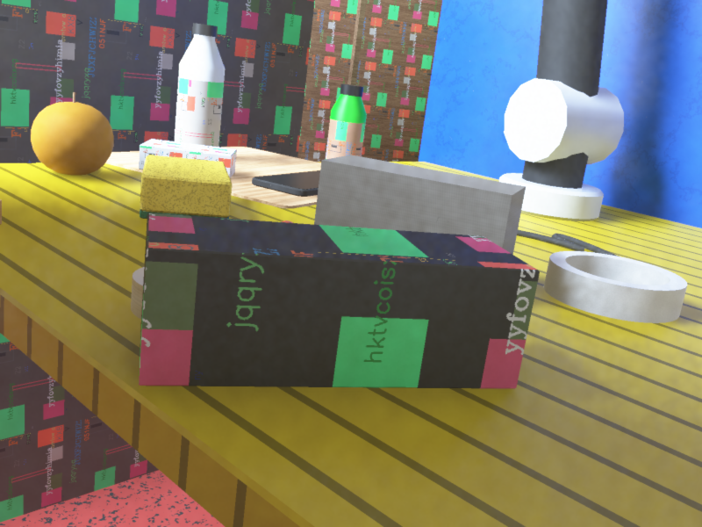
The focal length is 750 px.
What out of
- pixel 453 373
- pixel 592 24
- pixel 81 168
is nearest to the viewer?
pixel 453 373

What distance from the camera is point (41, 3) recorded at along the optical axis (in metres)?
1.089

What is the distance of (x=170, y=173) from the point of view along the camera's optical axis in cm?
63.8

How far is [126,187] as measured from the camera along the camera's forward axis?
740mm

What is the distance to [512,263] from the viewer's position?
37.0 centimetres

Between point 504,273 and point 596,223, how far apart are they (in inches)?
22.68

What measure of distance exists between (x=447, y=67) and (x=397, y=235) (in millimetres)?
878

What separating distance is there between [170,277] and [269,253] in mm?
44

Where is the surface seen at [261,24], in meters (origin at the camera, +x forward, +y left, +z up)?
(1.368, 0.163, 0.437)

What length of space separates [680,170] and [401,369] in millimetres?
748

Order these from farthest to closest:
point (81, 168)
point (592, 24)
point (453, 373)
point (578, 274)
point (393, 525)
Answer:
point (592, 24) → point (81, 168) → point (578, 274) → point (453, 373) → point (393, 525)

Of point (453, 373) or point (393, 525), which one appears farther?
point (453, 373)

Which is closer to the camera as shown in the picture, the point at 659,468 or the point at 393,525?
the point at 393,525

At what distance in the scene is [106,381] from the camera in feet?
1.113

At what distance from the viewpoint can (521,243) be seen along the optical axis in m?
0.723

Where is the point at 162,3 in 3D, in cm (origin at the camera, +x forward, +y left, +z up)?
(122.1, 30.7, 42.5)

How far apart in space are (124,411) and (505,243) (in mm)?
289

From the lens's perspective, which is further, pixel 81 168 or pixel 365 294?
pixel 81 168

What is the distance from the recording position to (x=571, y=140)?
33.84 inches

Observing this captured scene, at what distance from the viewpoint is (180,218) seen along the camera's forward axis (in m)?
0.371

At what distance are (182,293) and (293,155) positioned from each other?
120.9 cm

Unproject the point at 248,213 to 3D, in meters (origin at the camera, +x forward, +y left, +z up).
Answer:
(0.696, 0.095, 0.046)

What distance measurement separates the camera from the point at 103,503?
1.359 metres
